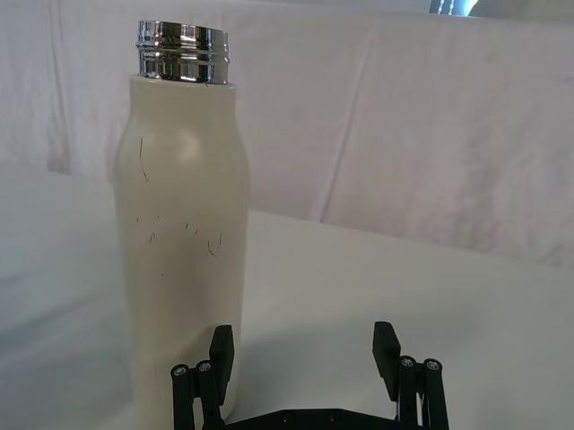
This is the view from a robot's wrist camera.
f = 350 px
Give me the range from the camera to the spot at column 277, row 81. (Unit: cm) 54.1 cm
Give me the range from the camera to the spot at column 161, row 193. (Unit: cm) 14.8 cm
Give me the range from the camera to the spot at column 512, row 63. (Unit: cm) 46.4 cm
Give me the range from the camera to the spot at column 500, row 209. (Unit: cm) 53.0 cm
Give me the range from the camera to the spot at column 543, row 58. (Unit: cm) 45.5 cm
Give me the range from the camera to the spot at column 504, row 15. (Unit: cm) 62.9 cm
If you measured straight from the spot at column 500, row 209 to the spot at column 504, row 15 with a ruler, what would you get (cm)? 37.2 cm
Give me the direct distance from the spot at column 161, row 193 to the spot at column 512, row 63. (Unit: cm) 51.1 cm
